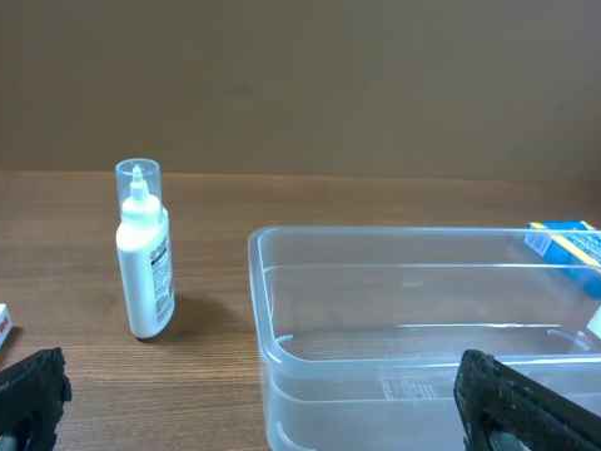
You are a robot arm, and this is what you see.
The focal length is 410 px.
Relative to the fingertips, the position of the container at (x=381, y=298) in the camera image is higher.
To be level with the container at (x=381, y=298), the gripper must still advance 20.6 cm.
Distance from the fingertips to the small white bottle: 21.0 cm.
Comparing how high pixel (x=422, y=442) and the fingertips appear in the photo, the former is lower.
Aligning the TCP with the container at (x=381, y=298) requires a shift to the right.
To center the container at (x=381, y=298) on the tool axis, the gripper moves 9.7 cm to the right and 13.1 cm down.
